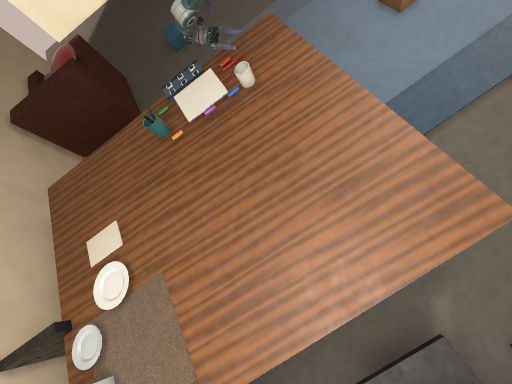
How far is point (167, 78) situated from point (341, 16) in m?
1.919

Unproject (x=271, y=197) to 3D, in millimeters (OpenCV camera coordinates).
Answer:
(68, 24, 1064)

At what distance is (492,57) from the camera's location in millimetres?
1635

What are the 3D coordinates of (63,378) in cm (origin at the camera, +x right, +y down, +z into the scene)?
(-106.8, 103.5, 135.3)

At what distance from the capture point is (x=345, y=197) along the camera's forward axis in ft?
3.137

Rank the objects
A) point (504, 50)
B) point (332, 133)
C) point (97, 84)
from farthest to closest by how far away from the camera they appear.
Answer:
point (97, 84) → point (504, 50) → point (332, 133)

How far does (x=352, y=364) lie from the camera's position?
137.0 cm

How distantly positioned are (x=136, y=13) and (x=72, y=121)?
2.343 m

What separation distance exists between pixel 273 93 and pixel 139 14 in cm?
358.4

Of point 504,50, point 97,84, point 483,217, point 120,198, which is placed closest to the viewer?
point 483,217

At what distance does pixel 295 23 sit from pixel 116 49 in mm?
2622

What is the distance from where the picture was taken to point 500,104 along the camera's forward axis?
5.077ft

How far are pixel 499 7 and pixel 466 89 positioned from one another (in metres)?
0.708

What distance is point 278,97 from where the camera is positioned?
123.3cm

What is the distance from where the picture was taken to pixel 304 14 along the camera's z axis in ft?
7.751

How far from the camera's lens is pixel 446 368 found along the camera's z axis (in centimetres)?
90.2

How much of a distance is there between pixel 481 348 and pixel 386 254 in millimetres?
952

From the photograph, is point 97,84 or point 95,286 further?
point 97,84

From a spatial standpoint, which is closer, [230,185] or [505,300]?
[230,185]

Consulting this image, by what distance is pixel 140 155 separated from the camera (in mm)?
1443

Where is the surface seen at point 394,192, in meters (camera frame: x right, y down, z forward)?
(0.512, 0.002, 0.901)

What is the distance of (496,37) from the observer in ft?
5.478
